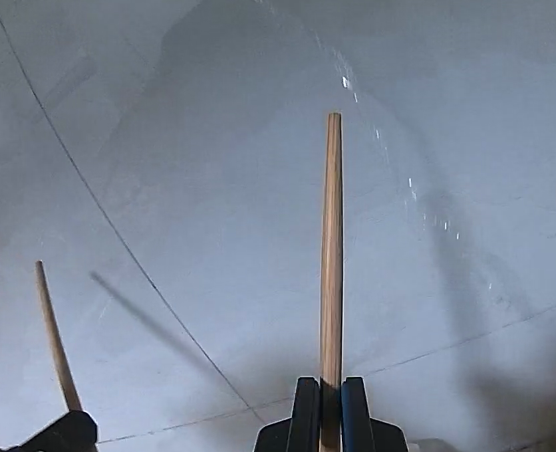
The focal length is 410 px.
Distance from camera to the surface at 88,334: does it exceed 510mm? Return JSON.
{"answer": false}
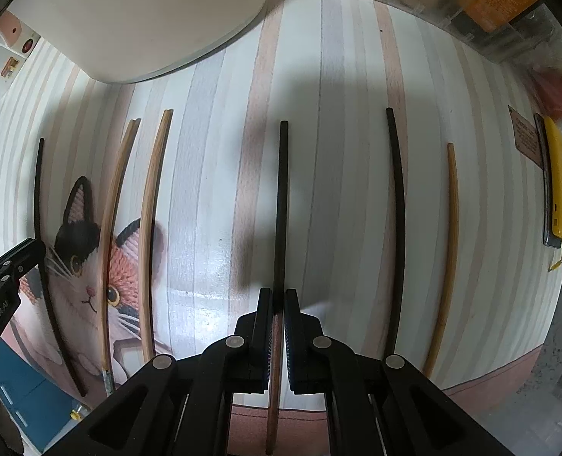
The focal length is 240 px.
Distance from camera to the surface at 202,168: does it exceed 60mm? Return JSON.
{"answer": true}
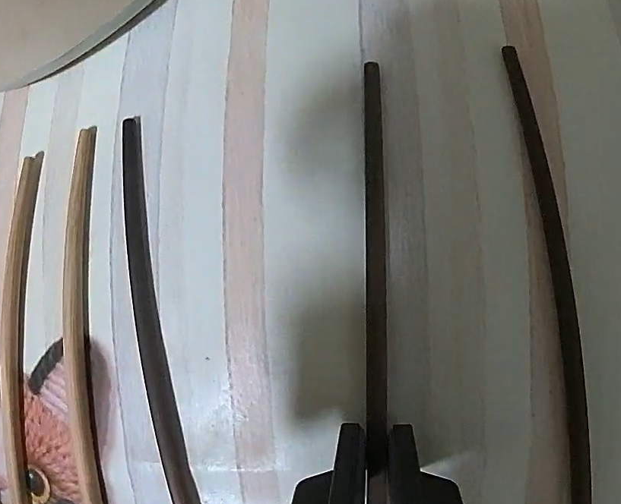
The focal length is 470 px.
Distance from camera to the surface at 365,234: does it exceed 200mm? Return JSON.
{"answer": false}
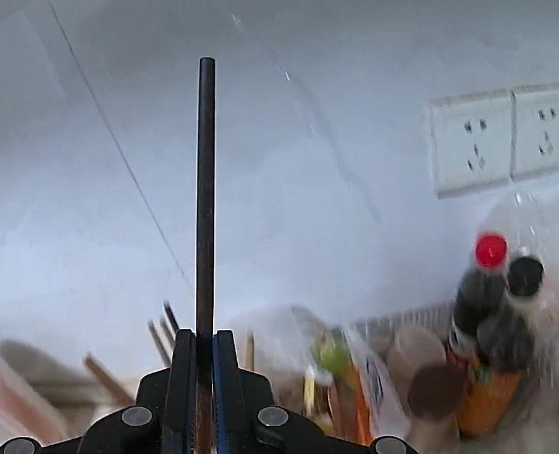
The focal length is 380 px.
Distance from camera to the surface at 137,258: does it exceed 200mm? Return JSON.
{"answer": true}
